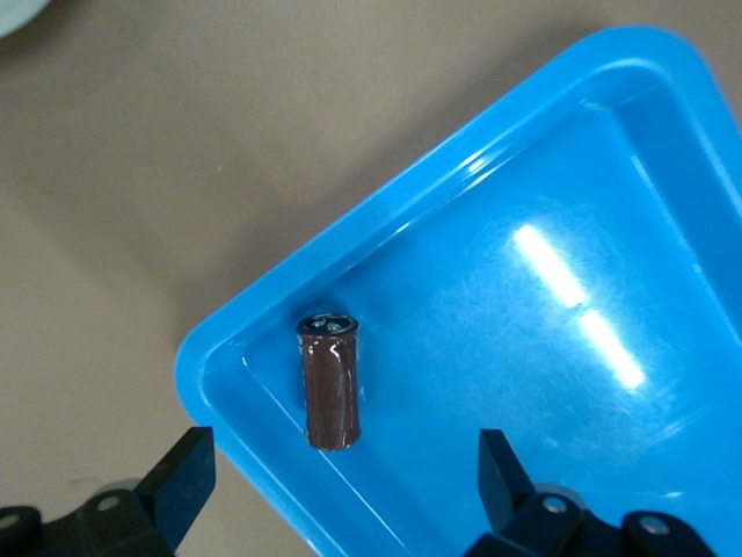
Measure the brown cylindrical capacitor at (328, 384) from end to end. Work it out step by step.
Real size ≈ 6.6 cm
Opposite edges: (327, 315), (330, 450)
Apparent size = sqrt((330 - 327)^2 + (450 - 315)^2) = 135 px
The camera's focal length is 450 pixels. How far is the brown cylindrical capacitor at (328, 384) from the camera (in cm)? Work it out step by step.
Distance from the camera = focal length * real size / apparent size = 450 * 6.6 / 135 = 22.0 cm
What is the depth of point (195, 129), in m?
0.209
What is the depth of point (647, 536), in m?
0.092
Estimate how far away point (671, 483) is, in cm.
24.5
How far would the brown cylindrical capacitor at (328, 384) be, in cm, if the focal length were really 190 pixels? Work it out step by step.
Distance from the camera = focal length * real size / apparent size = 190 * 6.6 / 135 = 9.3 cm
